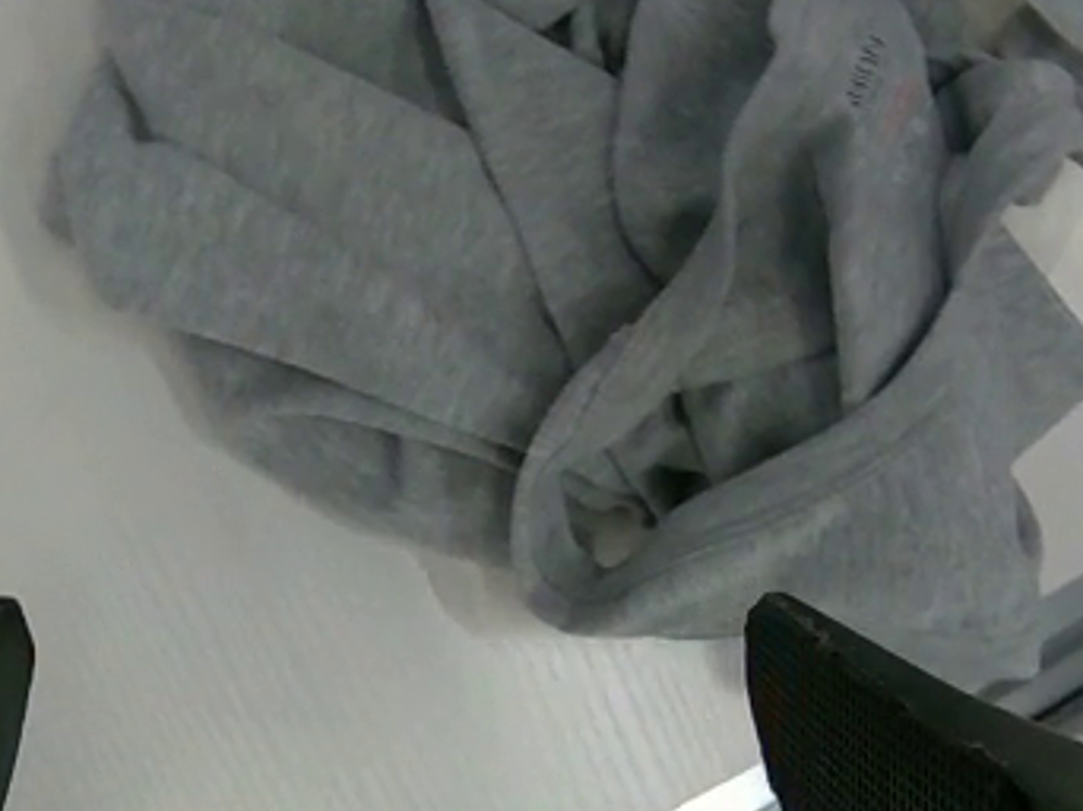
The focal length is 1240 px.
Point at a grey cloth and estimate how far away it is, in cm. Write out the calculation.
Position in the image: (552, 194)
Edges: (88, 89), (1022, 200)
Span in the image = √((1022 - 88)² + (200 - 89)²) = 941 px
True span ≈ 21.5 cm
Distance from the camera = focal length · true span / span in the image = 1240 · 21.5 / 941 = 28.3 cm
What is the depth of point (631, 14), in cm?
31.4
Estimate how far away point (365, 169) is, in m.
0.29
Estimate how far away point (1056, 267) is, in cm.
34.6
